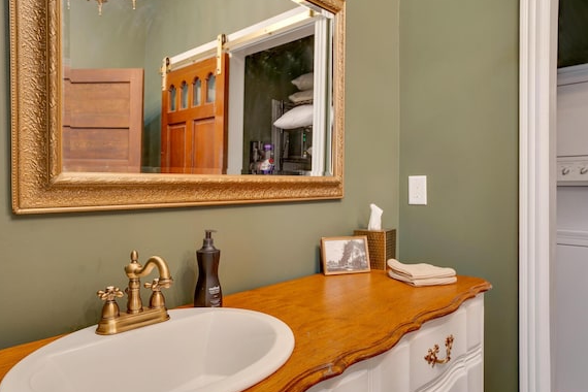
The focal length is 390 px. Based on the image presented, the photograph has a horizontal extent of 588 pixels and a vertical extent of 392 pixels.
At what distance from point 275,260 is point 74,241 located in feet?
2.01

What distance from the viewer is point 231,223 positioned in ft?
3.81

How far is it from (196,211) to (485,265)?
1131 mm

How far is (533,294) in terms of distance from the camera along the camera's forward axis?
140cm

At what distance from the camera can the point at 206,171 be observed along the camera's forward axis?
1095 mm

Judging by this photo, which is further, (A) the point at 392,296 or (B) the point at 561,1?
(B) the point at 561,1

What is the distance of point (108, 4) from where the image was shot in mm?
914

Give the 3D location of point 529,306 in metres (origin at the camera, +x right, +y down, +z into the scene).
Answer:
(0.84, 0.40, 1.40)

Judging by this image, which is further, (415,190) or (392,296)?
(415,190)

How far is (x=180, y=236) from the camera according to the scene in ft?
3.43

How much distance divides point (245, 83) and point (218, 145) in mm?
239

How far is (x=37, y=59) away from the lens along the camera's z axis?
0.79 meters

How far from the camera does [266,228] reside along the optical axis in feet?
4.14

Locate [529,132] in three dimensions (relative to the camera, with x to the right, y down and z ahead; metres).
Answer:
(0.84, -0.23, 1.40)

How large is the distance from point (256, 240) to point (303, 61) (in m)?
0.66

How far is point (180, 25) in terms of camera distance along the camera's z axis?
3.41 feet

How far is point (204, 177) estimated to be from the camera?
3.51 ft

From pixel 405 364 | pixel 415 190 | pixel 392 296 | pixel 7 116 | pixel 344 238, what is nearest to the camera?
pixel 7 116

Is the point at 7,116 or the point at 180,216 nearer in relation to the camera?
the point at 7,116

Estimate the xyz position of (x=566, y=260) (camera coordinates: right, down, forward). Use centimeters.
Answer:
(160, 38, 231)

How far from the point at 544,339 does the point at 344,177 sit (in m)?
0.91

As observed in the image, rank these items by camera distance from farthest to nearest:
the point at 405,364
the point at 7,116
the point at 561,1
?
the point at 561,1 > the point at 405,364 > the point at 7,116

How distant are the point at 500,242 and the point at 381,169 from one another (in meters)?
0.54
